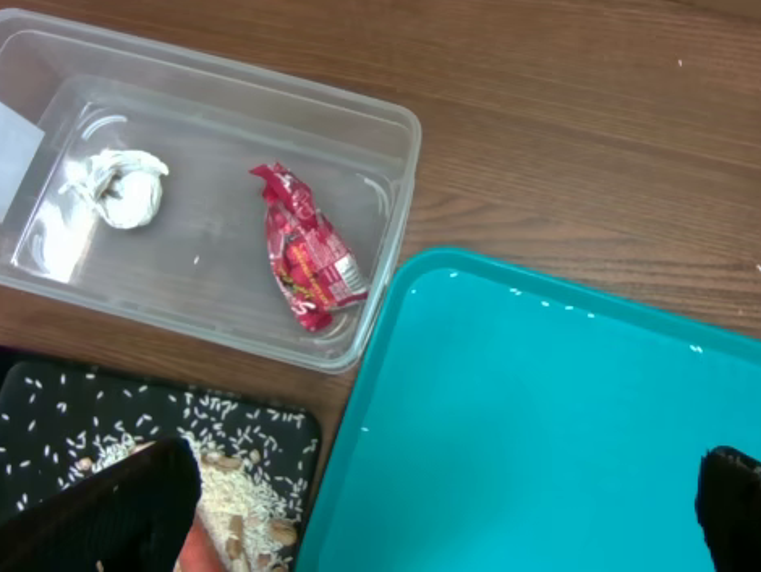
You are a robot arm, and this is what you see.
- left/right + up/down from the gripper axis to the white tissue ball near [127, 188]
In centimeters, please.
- left by 25.4 cm, down by 4.3 cm
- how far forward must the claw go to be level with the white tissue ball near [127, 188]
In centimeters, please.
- ~32.9 cm
